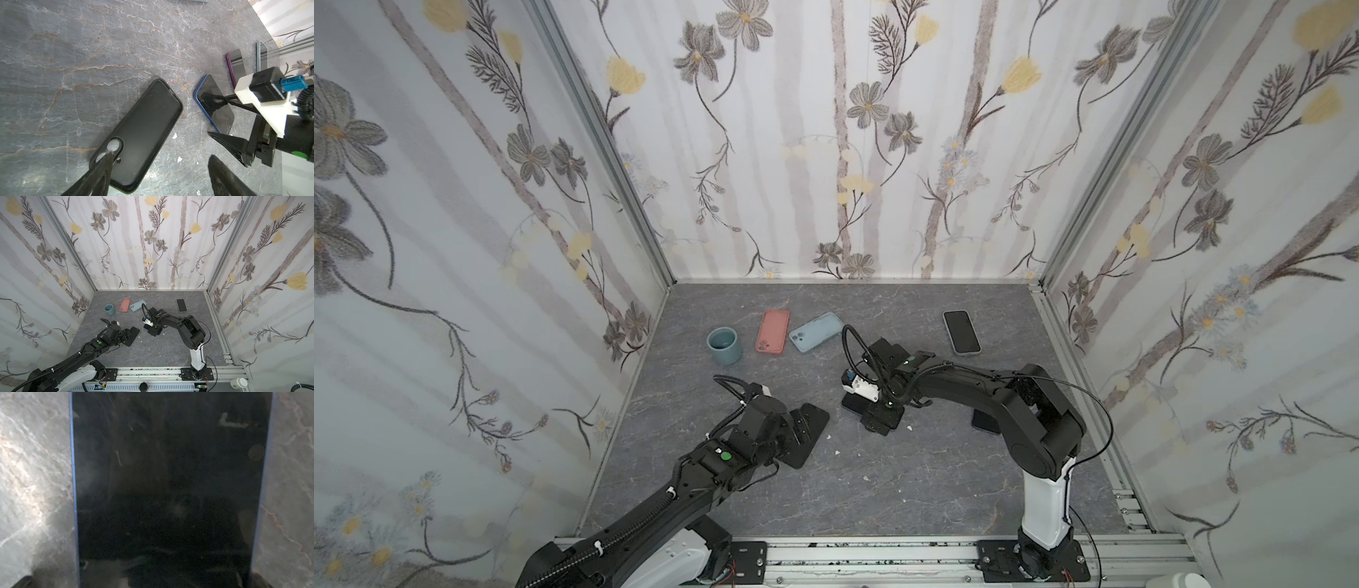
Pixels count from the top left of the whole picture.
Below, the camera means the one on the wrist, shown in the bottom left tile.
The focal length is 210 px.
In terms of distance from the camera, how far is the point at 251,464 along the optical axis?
8.5 cm

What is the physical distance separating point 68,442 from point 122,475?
1.00 inches

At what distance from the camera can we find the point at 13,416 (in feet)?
0.25

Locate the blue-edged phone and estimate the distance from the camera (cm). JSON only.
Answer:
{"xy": [168, 464], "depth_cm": 8.1}

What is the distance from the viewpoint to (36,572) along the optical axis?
0.316 ft

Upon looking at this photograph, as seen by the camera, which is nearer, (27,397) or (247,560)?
(27,397)

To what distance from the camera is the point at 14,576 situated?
96 mm

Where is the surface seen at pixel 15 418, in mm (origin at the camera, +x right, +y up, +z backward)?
(-56, 26, -77)

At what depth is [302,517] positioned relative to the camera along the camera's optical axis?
0.337 feet

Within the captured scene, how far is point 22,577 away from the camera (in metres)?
0.10

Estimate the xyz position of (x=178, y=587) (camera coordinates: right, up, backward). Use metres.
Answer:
(0.008, -0.038, -0.096)

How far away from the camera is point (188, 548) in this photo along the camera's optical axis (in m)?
0.09

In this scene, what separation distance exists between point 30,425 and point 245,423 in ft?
0.27

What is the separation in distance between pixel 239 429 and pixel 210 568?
0.05 meters

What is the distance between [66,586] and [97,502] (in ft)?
0.14

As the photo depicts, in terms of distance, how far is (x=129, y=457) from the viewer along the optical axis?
79 millimetres
